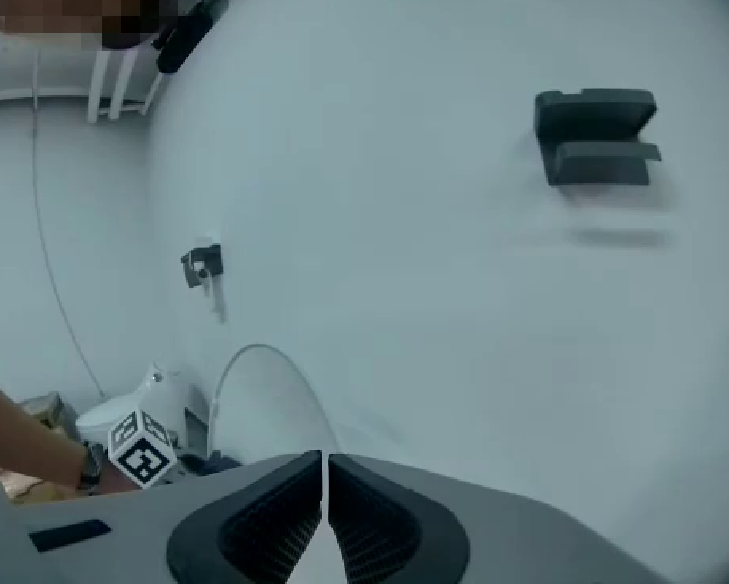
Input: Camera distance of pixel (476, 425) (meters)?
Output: 0.384 m
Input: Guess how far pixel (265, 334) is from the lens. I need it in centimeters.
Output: 69.3 cm
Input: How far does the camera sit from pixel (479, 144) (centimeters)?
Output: 35.8 cm
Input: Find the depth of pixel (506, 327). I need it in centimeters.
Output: 35.9 cm
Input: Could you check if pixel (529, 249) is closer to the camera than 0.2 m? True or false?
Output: false
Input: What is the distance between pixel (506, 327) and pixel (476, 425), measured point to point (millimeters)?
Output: 188 mm
